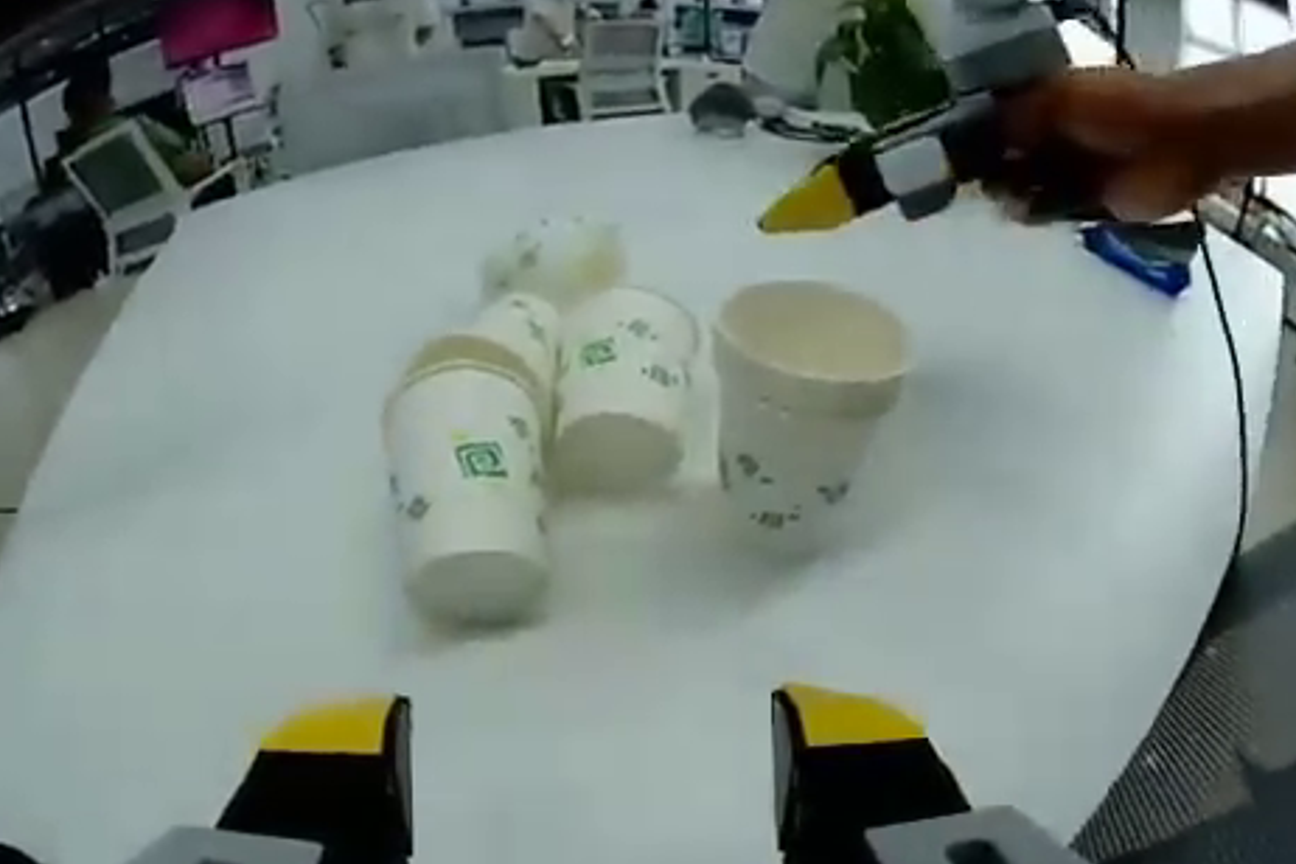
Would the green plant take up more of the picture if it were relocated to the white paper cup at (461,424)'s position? Yes
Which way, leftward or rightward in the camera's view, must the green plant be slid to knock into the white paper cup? Leftward
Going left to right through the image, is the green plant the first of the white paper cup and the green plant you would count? No
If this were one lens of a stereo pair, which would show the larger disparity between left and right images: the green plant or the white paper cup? The white paper cup
